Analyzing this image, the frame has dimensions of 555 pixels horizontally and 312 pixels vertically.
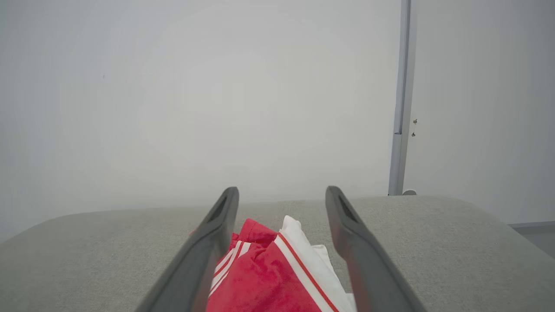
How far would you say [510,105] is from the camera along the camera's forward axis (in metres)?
0.537

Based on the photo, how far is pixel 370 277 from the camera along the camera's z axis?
0.202ft

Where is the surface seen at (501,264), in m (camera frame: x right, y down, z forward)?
(0.289, 0.141, 0.257)

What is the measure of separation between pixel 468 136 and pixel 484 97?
4.25 inches

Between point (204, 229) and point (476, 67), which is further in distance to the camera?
point (476, 67)

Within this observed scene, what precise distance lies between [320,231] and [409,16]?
531 millimetres

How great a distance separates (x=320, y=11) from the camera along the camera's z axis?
1.613 feet

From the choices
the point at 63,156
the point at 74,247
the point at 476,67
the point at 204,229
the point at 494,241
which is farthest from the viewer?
the point at 63,156

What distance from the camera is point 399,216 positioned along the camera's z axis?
1.236 feet

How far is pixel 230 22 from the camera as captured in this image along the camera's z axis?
20.09 inches

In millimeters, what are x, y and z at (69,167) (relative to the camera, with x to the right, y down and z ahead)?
(-680, 42, 682)

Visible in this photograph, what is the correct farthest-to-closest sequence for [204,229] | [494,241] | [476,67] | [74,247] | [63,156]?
[63,156]
[476,67]
[74,247]
[494,241]
[204,229]

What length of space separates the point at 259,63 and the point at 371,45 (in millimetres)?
277

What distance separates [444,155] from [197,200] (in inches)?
29.31

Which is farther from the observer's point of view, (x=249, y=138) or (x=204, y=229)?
(x=249, y=138)

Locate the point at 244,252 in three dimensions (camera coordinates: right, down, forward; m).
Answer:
(-0.037, 0.116, 0.253)

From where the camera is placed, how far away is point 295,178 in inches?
25.07

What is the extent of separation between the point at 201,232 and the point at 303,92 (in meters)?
0.520

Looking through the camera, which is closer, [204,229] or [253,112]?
[204,229]

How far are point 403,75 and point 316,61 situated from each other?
0.725 ft

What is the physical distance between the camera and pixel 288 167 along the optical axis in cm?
62.6

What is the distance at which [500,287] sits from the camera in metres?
0.228

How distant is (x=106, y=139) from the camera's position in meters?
0.635
